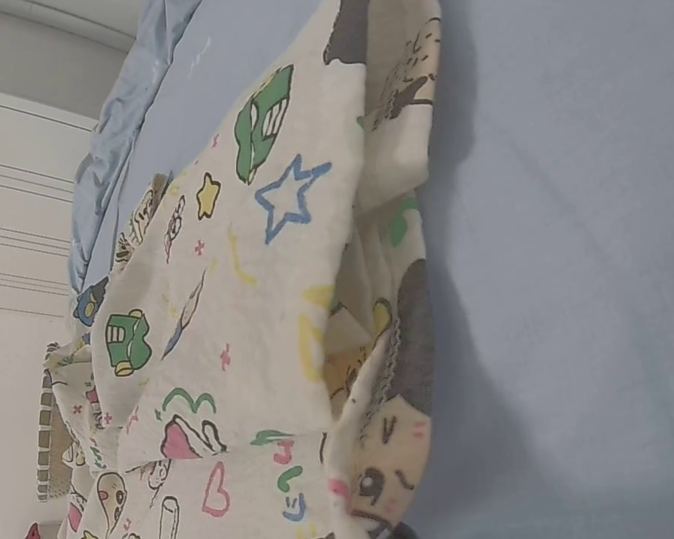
How far does the camera sit from point (x=506, y=287)? Give it in mm.
75
distance from point (x=137, y=95) to point (x=506, y=287)? Give it in mm.
769
How far is point (x=207, y=49) located from point (x=235, y=124)? Give it in mm.
290
how far is point (x=601, y=191) from point (x=162, y=321) in real life
Give it in mm.
216
How far into the scene is point (x=601, y=191), counting from the camera? Give it in mm.
64
How much distance separates the camera from point (x=137, y=95)? Give it in mm.
650
I want to know how far point (x=130, y=176) is from the camera. Give it in mm.
596
How much more depth does point (x=162, y=321) have than point (x=235, y=124)? Give it in mm.
63
